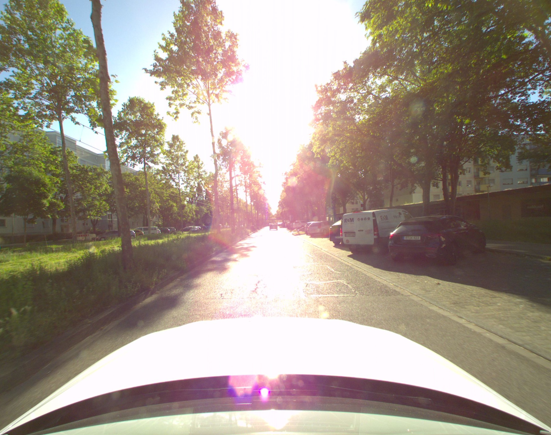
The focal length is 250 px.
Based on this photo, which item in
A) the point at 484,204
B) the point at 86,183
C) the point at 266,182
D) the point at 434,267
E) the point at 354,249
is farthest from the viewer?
the point at 266,182

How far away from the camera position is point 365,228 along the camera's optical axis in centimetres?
1067

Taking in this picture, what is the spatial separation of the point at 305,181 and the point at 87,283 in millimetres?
38711

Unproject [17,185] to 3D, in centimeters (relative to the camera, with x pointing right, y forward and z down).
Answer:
(-2458, 2286, -299)

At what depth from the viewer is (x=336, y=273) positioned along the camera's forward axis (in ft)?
24.2

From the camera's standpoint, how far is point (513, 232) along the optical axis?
12205mm

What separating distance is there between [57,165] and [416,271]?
1801 inches

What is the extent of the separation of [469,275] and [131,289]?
7737 mm

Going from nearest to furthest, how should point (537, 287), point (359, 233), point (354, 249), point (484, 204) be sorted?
point (537, 287) < point (359, 233) < point (354, 249) < point (484, 204)

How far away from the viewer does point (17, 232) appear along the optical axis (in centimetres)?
3972

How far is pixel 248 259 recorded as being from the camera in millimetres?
10409

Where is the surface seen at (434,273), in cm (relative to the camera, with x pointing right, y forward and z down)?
(410, 666, 146)

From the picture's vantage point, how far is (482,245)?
30.5 ft

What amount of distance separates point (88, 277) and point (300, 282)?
16.9ft

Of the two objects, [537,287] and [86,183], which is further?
[86,183]

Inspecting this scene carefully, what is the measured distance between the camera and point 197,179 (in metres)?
53.9

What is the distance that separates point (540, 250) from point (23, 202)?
116 ft

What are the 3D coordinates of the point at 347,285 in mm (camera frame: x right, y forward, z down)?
(1699, 6043, 1622)

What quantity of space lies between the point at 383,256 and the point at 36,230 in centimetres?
5791

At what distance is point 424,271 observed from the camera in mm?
7036

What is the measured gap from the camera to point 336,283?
6289 millimetres

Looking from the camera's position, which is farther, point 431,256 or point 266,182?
point 266,182
